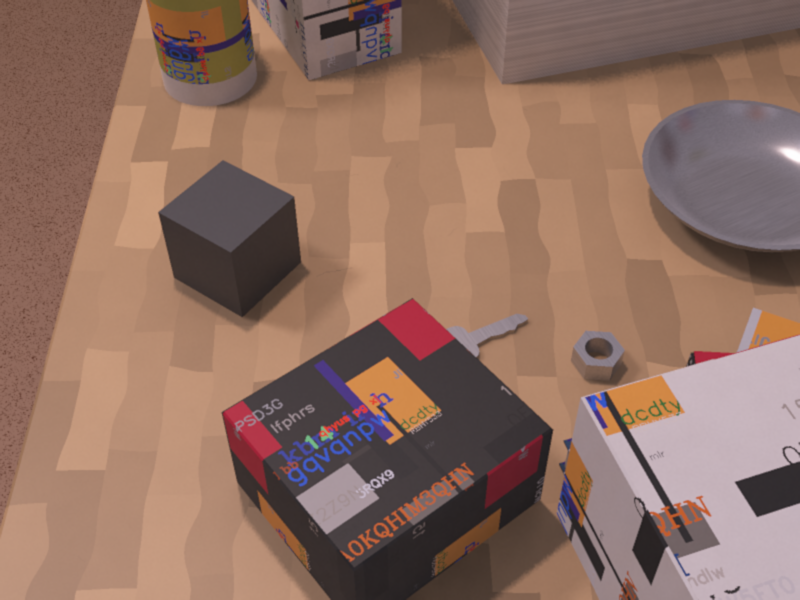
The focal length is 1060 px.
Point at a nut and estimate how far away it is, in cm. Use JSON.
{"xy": [601, 346], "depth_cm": 46.8}
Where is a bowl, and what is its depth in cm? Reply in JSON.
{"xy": [730, 172], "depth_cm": 54.4}
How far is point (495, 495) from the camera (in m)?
0.387
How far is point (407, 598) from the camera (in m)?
0.394
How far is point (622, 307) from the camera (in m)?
0.489
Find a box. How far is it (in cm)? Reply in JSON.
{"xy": [388, 456], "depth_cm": 37.6}
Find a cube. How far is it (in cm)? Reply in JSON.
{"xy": [231, 237], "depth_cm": 46.0}
